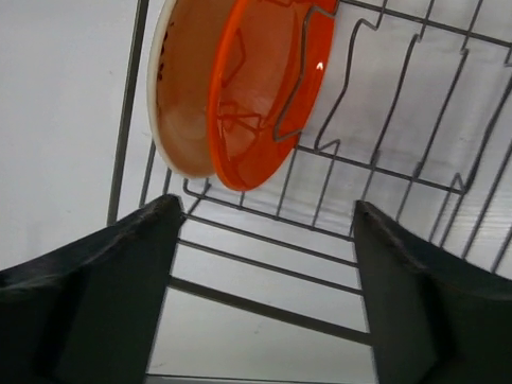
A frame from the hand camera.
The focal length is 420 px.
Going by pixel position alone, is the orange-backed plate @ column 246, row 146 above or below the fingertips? above
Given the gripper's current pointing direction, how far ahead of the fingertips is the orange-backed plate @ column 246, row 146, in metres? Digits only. 0.086
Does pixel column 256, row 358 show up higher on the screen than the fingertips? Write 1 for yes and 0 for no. 0
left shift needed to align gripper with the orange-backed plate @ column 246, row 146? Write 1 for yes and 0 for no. 1
